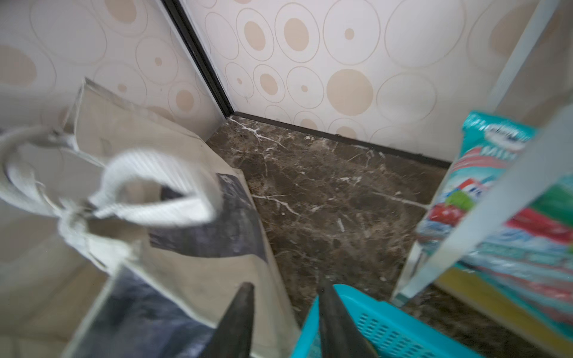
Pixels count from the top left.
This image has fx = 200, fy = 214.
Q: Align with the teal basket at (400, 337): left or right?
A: The answer is right.
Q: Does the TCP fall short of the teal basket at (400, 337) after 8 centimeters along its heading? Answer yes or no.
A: No
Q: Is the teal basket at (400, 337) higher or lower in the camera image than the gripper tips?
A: In the camera image, the teal basket at (400, 337) appears lower than the gripper tips.
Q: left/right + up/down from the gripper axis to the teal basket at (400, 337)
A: The gripper should go 12.2 centimeters to the right and 14.7 centimeters down.
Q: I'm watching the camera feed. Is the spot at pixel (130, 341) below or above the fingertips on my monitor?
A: In the shot, the spot at pixel (130, 341) is below the fingertips.
